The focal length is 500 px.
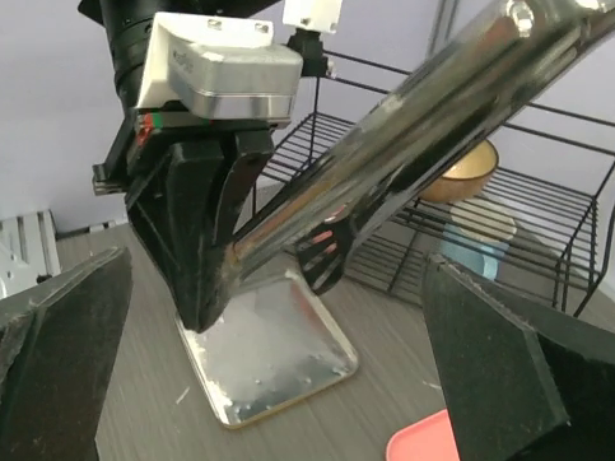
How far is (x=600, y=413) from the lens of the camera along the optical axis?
68 millimetres

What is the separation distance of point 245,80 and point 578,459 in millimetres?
147

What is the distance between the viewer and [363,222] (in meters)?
0.20

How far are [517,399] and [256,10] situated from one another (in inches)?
9.37

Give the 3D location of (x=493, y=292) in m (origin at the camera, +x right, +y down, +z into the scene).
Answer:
(0.039, 0.013, 0.108)

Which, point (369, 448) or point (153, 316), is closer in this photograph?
point (369, 448)

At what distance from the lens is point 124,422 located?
1.787ft

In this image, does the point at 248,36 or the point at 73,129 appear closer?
the point at 248,36

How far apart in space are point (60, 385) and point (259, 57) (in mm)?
124

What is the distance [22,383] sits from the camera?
8.7 centimetres

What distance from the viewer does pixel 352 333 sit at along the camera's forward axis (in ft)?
2.15

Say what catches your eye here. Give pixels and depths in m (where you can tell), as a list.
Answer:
- black wire basket (509, 214)
- tan bowl (465, 170)
- flat silver lid (268, 361): 0.615 m

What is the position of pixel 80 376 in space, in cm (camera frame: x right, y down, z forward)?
(-5.1, 3.3, 11.2)

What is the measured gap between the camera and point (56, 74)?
2.112 feet

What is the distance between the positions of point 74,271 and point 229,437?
1.572 ft

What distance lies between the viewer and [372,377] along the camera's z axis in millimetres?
611

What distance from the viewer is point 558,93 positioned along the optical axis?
29.79 inches

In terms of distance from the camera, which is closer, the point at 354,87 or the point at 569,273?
the point at 569,273
